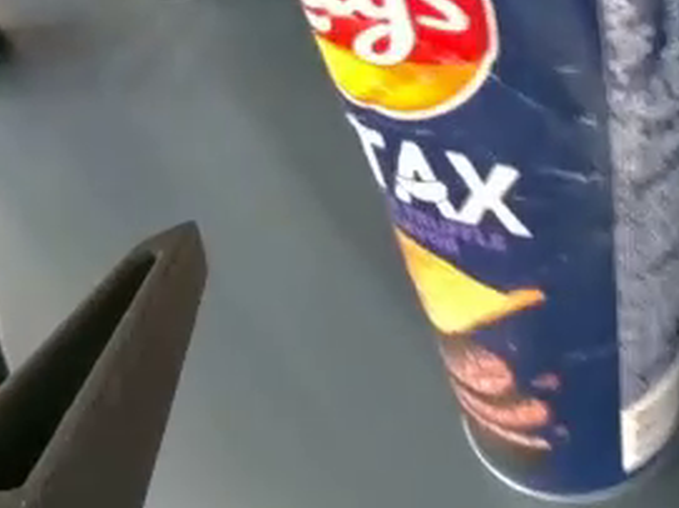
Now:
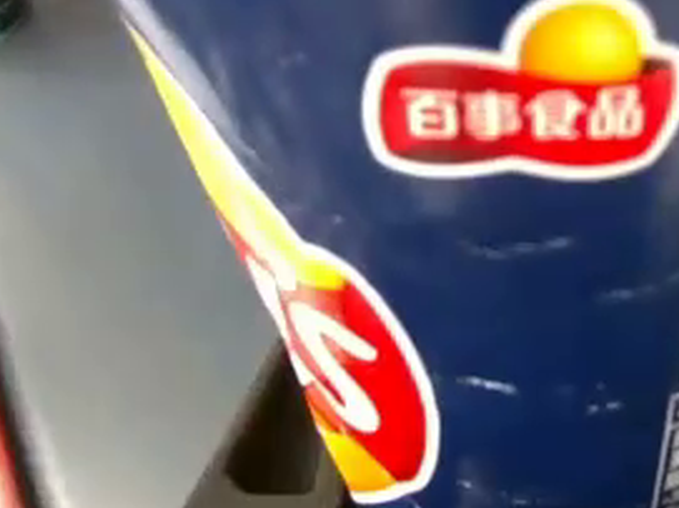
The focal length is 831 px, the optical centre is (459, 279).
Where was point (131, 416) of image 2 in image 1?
hidden
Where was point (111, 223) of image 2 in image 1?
[82, 214]
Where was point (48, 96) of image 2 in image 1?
[27, 115]
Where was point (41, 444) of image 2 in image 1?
hidden
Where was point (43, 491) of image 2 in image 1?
hidden
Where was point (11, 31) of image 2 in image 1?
out of view
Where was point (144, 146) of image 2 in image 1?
[109, 147]
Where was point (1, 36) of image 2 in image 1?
out of view
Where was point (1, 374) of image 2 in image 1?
out of view
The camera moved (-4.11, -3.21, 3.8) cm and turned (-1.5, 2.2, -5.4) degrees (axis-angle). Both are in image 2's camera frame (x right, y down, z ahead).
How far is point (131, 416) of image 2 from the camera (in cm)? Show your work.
Same point in image 1: hidden, so can't triangulate
Estimated depth ≈ 25.6 cm
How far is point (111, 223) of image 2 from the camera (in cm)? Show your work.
Same point in image 1: (82, 214)
Lens distortion: small
Corrected for the turn = (82, 214) rotated by (1.5, -2.2, 5.4) degrees = (51, 153)
Disparity in y = 153 - 223 = -70 px
Pixels from centre = 153 - 279 = -126 px
Depth = (focal length · move down - pixels from centre · move ahead) / disparity = (831 · (-3.21) - (-126) · 3.8) / (-70) = (-2667.51 - (-478.8)) / (-70) = -2188.71 / (-70) = 31.3 cm
